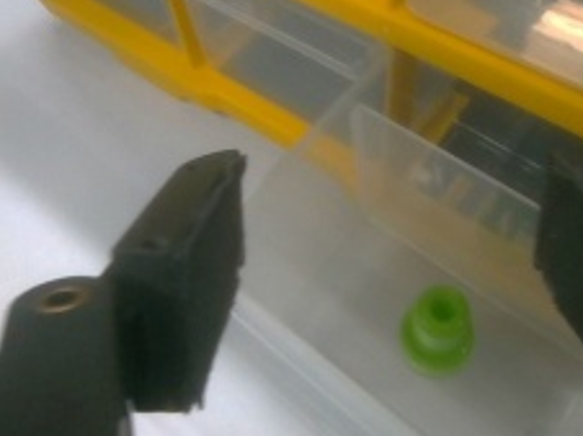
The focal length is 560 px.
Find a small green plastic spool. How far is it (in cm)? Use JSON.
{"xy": [437, 326], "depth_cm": 17.8}
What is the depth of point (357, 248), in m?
0.257
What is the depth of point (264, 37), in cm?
24.6
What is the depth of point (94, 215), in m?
0.274
